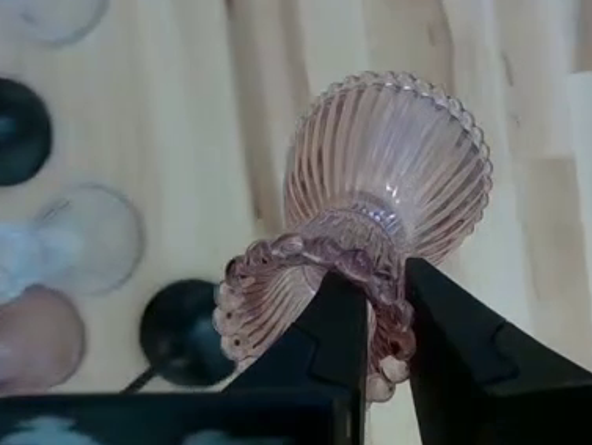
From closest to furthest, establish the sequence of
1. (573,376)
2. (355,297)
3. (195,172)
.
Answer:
1. (573,376)
2. (355,297)
3. (195,172)

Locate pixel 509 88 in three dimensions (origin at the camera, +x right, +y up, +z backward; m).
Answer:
(0.146, 0.091, -0.338)

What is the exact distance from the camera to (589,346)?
13.58 inches

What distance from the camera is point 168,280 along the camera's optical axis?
1.097ft

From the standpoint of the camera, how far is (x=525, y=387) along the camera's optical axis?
0.059 meters

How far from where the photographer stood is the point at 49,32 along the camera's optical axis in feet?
1.085

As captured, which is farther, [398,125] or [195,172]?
[195,172]

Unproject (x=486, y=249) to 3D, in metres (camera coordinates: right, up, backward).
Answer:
(0.132, -0.019, -0.349)

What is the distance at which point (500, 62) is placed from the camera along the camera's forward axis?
33.8cm

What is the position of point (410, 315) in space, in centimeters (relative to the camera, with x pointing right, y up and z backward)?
(2.1, -1.7, -9.4)

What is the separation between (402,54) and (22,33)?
0.804 ft

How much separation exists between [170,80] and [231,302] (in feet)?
0.772

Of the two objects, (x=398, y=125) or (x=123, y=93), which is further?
(x=123, y=93)

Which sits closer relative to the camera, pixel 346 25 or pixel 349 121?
pixel 349 121

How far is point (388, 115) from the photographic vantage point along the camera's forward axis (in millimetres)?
130

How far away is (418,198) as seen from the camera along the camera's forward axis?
0.126 metres

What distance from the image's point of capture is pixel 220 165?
1.061 feet

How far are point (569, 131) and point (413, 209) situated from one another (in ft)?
0.882

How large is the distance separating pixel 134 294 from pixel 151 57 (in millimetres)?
149

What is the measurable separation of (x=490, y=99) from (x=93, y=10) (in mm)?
263

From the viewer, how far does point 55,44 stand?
0.331 meters

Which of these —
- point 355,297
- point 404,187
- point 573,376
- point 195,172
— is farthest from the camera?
point 195,172

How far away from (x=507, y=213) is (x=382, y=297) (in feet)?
0.943
